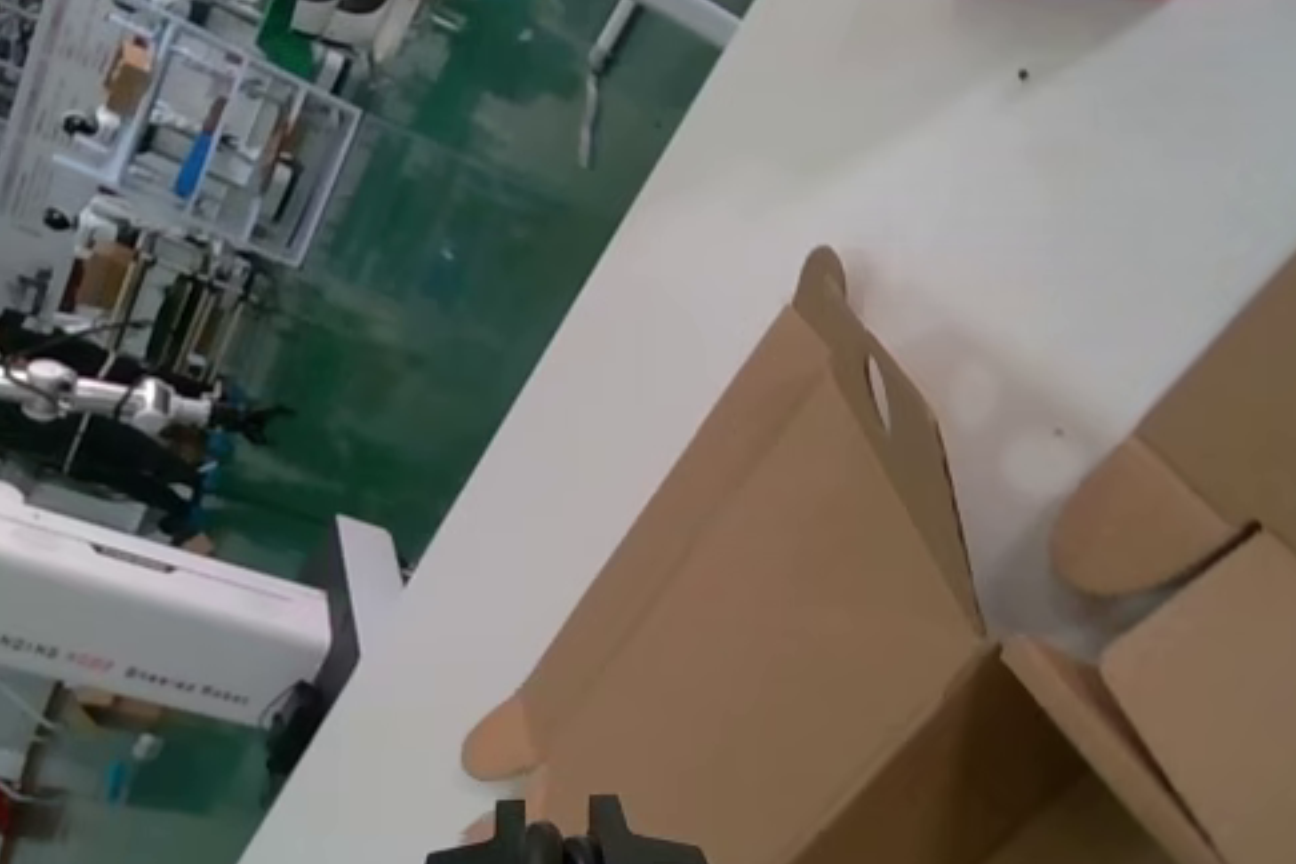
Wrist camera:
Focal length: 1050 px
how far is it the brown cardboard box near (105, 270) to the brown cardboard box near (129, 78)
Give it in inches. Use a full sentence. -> The Euclidean distance from the brown cardboard box near (105, 270) to the brown cardboard box near (129, 78) measures 44.3in.
